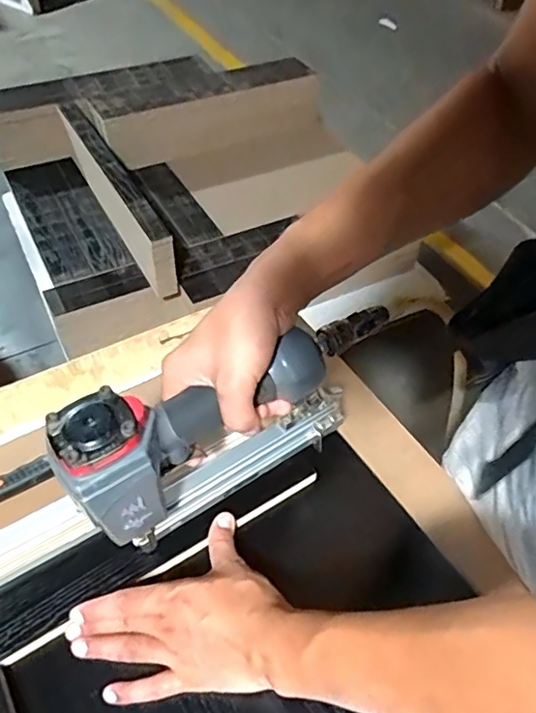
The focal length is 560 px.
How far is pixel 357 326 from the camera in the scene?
0.439m

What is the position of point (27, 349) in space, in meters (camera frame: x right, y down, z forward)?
(-0.728, -0.022, 1.687)

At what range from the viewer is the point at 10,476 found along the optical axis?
52.5cm

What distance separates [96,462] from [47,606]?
0.186 meters

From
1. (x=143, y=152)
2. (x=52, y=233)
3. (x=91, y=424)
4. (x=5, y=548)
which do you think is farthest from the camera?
(x=143, y=152)

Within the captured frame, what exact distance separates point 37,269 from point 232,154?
2.618ft

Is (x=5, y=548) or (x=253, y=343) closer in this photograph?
(x=253, y=343)

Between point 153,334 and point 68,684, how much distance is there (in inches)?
14.75

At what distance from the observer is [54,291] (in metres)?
1.431

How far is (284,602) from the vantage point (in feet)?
1.320

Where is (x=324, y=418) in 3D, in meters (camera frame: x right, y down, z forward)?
(0.050, 0.055, 0.494)

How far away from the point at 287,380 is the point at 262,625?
17.2 cm

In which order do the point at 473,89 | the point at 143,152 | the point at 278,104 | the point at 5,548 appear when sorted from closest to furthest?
the point at 473,89 → the point at 5,548 → the point at 143,152 → the point at 278,104

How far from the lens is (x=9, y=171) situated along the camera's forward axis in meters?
1.790

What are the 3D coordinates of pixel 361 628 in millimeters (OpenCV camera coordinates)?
(55, 161, 329)

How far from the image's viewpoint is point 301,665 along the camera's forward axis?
1.145 feet

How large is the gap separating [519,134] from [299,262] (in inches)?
7.02

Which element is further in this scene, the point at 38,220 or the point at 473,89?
the point at 38,220

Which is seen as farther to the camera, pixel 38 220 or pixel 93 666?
pixel 38 220

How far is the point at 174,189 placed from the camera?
5.773 ft

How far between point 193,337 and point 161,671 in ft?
0.826

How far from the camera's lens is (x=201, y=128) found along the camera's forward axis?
185.1 cm

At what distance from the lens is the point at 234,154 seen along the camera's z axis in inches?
79.95
